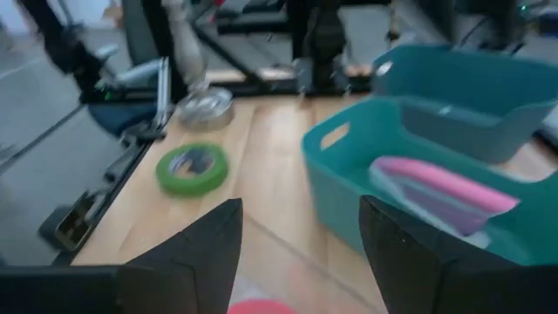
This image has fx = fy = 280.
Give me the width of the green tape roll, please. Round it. It measures about 11 cm.
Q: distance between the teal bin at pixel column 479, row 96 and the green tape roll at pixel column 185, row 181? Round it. I get 57 cm.
